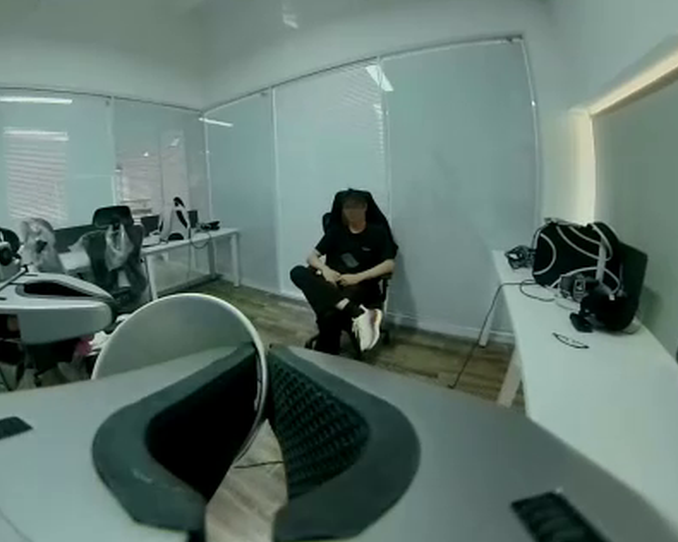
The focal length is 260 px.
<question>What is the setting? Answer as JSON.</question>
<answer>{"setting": "office room", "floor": "wood-look"}</answer>
<question>Estimate how far from the lens the chair at 337,203 is. [meters] Just the number.</question>
<answer>2.07</answer>
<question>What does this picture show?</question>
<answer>A person in dark clothes sits cross-legged on an office chair in a room with frosted glass walls, with white desks on either side.</answer>
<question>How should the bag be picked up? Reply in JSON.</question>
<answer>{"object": "bag", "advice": "Move the loose cables clear first, then lift it gently by a strap or handle."}</answer>
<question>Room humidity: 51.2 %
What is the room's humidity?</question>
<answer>The room's humidity is 51.2 %.</answer>
<question>Calculate the distance from the surface at 30,155 to the chair at 337,203. [meters] Just the number.</question>
<answer>2.77</answer>
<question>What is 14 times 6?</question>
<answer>14 times 6 is 84.</answer>
